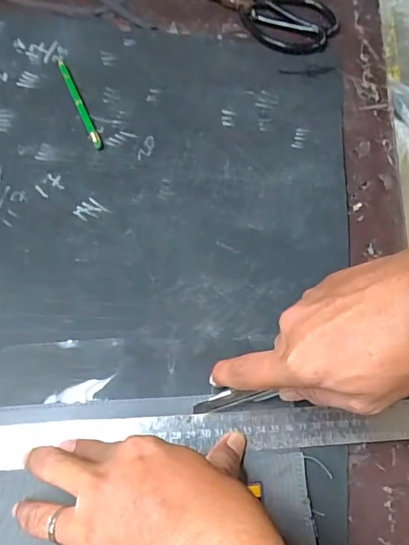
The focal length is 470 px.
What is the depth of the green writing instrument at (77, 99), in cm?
47.5
